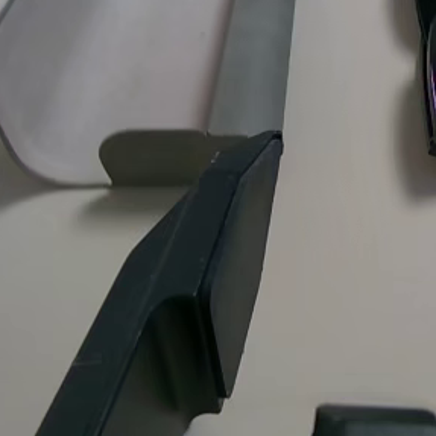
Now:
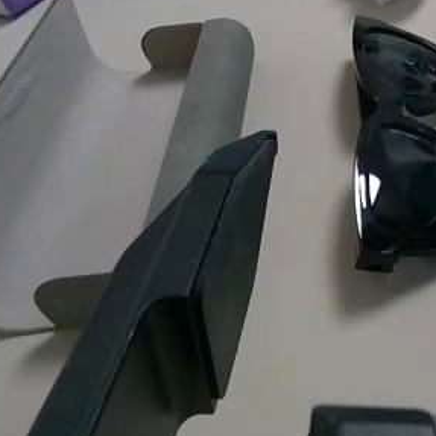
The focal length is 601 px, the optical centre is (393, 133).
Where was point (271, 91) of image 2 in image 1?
out of view
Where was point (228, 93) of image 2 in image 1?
out of view
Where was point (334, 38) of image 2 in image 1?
out of view
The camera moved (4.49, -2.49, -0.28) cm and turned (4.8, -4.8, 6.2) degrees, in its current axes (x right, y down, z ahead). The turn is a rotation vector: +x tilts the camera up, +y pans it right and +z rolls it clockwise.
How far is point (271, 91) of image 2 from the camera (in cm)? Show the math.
Same point in image 1: out of view, so can't triangulate
Estimated depth ~ 30.7 cm
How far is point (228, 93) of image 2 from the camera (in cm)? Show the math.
Same point in image 1: out of view, so can't triangulate
Estimated depth ~ 27.3 cm
